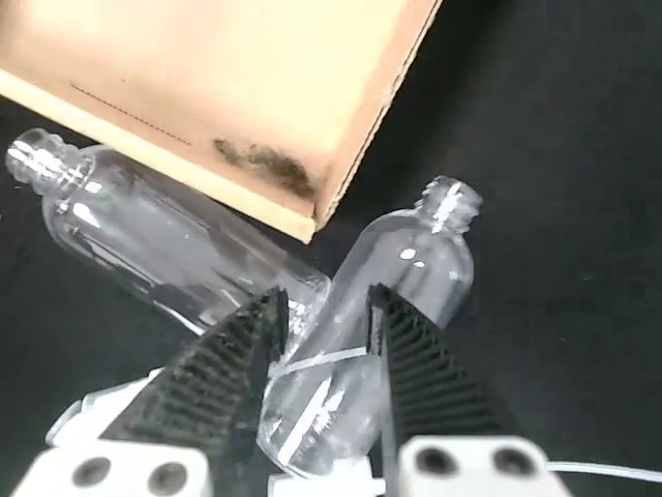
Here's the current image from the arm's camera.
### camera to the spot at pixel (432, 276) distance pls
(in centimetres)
13.4 centimetres

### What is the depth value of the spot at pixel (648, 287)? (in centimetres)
18.7 centimetres

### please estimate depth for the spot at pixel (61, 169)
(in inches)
5.5 inches

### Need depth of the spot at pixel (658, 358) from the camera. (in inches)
7.5 inches

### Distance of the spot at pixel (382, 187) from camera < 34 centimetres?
yes

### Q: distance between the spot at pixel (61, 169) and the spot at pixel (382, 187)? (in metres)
0.107 metres

